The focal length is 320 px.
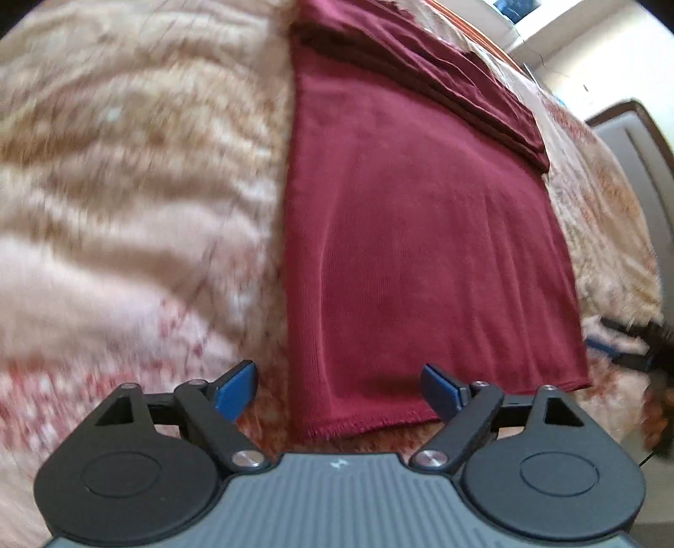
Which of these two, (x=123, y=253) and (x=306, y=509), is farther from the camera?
(x=123, y=253)

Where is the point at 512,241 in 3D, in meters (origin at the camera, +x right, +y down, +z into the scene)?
(0.180, -0.050, 0.283)

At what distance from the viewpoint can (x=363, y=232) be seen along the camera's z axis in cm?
19.9

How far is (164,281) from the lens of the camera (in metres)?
0.138

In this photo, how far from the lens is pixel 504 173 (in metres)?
0.313

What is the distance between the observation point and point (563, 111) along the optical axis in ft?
1.928

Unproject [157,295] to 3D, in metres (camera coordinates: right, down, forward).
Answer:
(-0.090, 0.003, 0.134)

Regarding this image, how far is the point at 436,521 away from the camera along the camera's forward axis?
0.137 ft

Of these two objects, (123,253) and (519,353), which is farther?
(519,353)

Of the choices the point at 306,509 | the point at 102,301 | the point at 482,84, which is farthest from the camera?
the point at 482,84

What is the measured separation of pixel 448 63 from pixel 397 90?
141 mm

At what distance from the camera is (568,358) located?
0.931ft

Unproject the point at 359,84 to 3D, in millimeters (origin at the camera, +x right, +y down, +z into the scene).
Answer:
(19, -194, 245)

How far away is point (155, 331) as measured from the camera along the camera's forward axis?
129 mm

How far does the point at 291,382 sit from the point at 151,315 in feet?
0.264

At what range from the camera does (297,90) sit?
21.1cm

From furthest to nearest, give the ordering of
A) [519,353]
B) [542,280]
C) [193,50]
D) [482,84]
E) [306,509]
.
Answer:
[482,84] > [542,280] > [519,353] > [193,50] > [306,509]

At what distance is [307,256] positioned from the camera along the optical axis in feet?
0.575

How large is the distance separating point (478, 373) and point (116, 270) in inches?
9.69

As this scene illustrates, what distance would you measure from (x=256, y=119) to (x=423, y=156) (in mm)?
144

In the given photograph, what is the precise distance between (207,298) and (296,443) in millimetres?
91

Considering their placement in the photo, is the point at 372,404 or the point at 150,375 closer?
the point at 150,375

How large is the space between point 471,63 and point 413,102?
0.656 feet
